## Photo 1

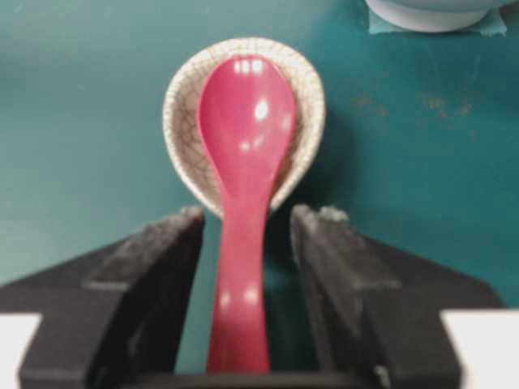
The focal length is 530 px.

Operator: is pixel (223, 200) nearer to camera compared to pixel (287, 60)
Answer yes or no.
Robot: Yes
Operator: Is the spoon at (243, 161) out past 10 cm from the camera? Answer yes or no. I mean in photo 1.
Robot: Yes
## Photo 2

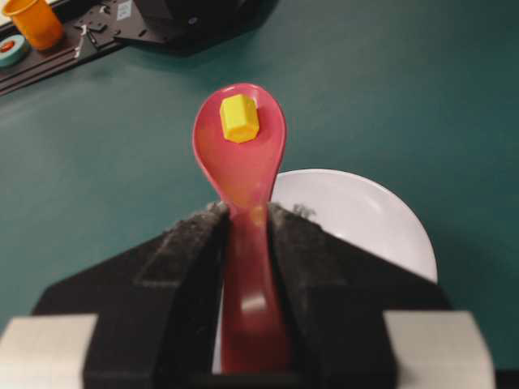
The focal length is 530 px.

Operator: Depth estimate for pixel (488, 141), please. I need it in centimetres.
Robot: Approximately 38.8 cm
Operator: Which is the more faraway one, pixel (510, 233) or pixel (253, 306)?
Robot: Pixel (510, 233)
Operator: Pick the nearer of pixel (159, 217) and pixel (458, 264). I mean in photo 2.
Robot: Pixel (458, 264)
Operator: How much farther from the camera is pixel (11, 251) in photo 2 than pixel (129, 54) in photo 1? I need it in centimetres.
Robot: 20.4 cm
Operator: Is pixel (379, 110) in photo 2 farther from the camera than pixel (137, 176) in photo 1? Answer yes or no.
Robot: Yes
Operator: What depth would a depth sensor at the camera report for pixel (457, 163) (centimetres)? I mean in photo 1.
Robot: Approximately 20.6 cm
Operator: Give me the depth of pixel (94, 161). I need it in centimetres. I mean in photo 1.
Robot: Approximately 21.9 cm
